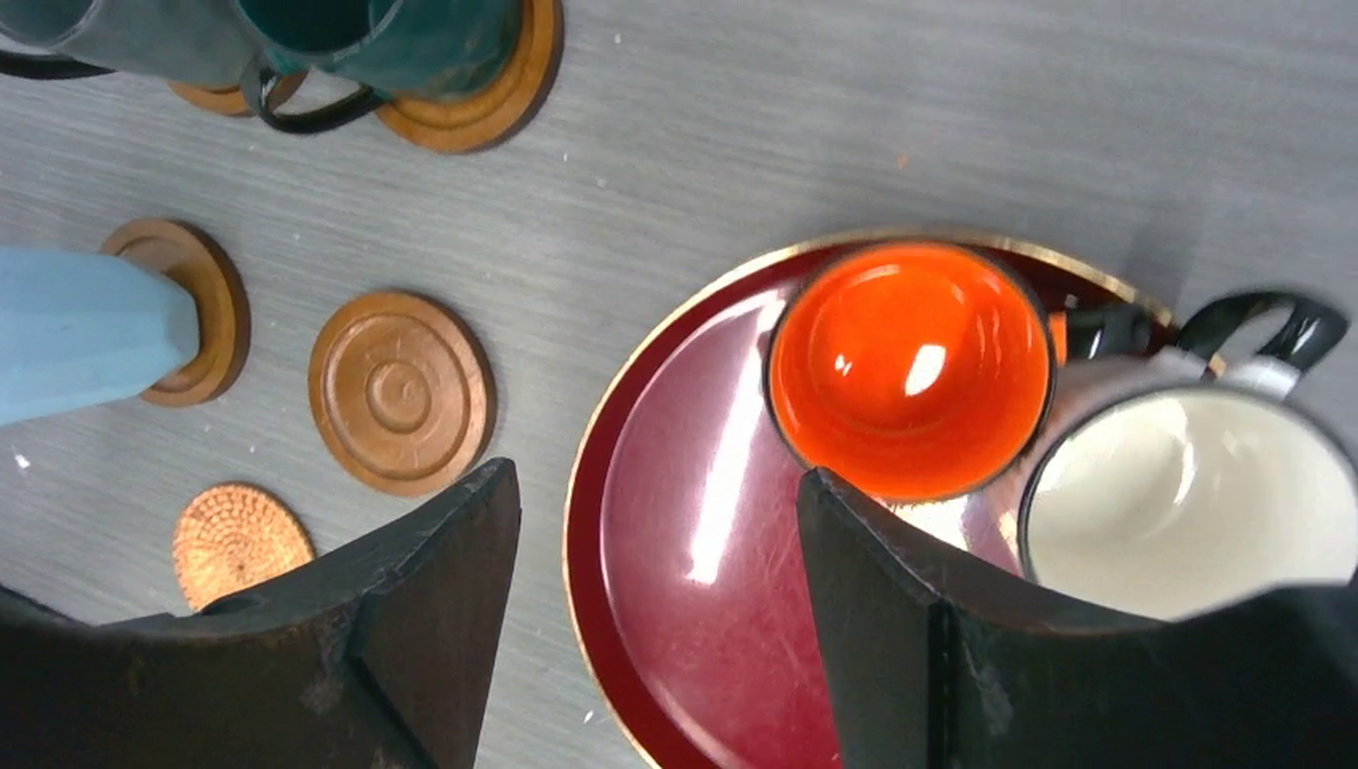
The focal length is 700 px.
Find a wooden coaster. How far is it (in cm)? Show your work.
Pixel: (402, 388)
Edge pixels: (401, 293), (401, 494)
Apparent span = 494 - 293 = 201 px
Real span ≈ 10.7 cm
Distance from the camera = focal length * real span / apparent span = 700 * 10.7 / 201 = 37.3 cm
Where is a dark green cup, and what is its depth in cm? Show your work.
Pixel: (421, 48)
Edge pixels: (249, 67), (502, 67)
Apparent span = 502 - 249 = 253 px
Real span ≈ 10.1 cm
Distance from the camera = focal length * real span / apparent span = 700 * 10.1 / 253 = 27.9 cm
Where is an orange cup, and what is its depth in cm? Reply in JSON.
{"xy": [921, 345], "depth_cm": 29.5}
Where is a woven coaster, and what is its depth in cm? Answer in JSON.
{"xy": [242, 543], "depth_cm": 41.6}
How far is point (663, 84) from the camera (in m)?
0.311
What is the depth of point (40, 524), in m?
0.470
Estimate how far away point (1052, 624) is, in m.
0.065
